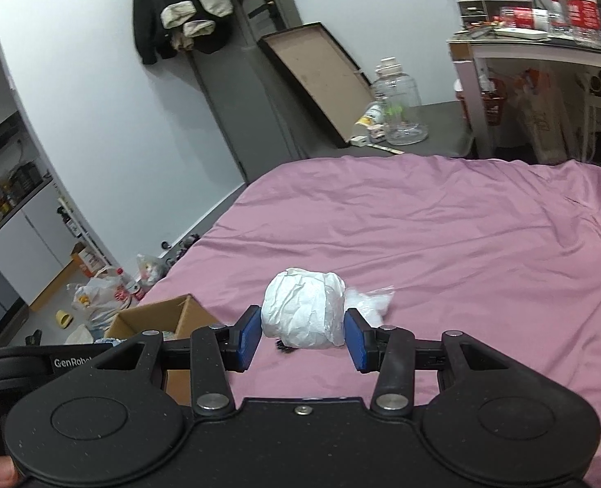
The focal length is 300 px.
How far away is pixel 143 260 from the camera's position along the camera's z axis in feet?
4.22

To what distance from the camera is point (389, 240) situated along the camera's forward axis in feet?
1.41

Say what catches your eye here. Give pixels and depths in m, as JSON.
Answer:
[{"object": "pink bedsheet", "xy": [458, 236], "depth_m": 0.378}, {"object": "crumpled white wad", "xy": [303, 313], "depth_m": 0.134}]

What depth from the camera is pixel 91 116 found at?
1084mm

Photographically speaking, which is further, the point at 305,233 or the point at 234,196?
the point at 234,196

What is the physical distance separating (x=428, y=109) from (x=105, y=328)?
170.5 cm

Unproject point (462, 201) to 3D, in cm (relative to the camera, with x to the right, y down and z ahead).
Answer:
(25.1, -6.6, 42.4)

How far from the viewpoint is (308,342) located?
132 mm

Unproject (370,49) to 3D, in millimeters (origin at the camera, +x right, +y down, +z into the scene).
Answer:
(249, -694, 913)

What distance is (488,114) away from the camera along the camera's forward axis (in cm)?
61.3

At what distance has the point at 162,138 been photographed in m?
1.40

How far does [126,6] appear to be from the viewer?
101.2 centimetres

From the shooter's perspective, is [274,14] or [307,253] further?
[274,14]

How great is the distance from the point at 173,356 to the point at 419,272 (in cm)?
32.9

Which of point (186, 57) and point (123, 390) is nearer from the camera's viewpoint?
point (123, 390)

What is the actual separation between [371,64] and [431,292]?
95.0cm

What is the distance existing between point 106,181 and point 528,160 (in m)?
1.68

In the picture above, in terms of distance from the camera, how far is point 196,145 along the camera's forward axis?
5.128ft
